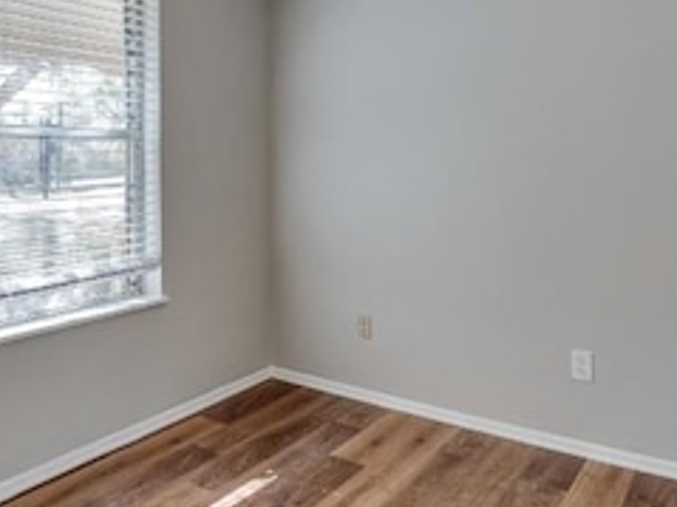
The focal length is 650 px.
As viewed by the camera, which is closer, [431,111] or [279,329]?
[431,111]

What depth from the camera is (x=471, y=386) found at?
3.16 metres

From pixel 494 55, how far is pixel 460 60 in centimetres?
16

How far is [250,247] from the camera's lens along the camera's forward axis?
3.51 metres

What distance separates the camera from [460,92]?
297 cm

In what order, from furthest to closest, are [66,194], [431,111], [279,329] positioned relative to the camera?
[279,329] → [431,111] → [66,194]

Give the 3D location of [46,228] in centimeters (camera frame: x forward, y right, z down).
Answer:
(248, -116, -12)

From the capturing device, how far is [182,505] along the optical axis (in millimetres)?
2446

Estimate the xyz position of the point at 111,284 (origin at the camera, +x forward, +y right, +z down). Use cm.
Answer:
(282, -100, 11)

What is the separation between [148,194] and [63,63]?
71 centimetres

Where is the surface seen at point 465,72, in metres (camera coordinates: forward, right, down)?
(2.94, 0.56, -0.85)

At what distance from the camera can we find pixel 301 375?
3.65 metres

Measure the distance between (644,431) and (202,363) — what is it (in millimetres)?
1907

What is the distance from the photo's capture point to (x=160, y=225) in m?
2.93

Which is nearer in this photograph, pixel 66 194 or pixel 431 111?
pixel 66 194

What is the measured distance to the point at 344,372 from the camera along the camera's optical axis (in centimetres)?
352

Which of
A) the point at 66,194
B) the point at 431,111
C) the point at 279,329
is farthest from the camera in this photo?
the point at 279,329

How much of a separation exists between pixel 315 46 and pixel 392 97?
53cm

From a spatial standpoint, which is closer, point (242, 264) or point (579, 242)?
point (579, 242)

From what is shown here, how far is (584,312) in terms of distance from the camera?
9.36 ft

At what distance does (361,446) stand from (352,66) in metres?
1.77

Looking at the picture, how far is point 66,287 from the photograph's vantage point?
257 centimetres

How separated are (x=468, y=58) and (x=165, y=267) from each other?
1679mm
